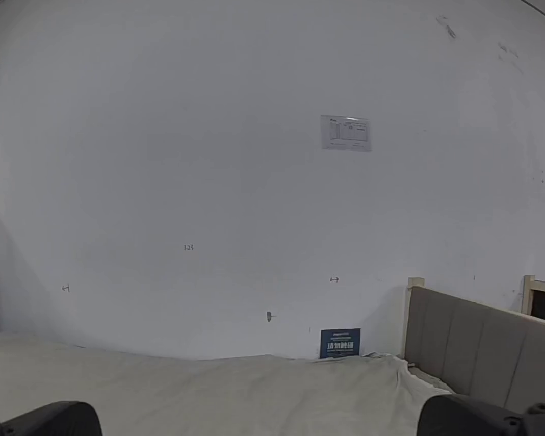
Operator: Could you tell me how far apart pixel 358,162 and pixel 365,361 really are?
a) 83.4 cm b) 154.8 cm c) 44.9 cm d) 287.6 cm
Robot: a
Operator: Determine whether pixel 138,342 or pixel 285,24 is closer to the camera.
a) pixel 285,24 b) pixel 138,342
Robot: b
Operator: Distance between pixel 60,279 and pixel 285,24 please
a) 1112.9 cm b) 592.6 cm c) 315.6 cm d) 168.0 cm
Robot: d
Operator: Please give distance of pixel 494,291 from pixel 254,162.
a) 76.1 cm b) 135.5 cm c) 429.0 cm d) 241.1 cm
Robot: b
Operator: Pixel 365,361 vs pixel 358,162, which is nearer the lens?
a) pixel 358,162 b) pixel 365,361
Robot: b
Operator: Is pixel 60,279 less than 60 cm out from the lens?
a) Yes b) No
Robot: b
